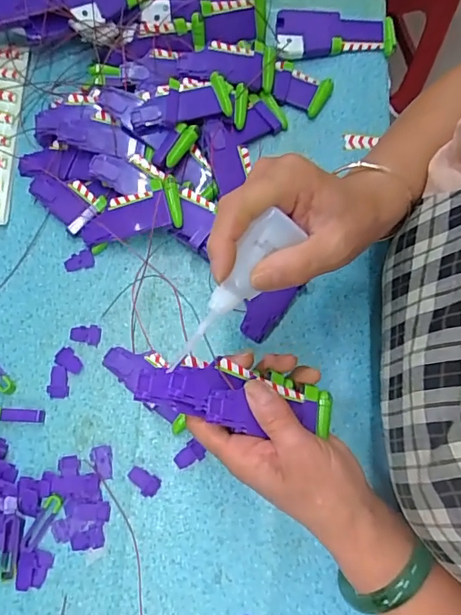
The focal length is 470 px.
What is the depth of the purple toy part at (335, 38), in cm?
46.9
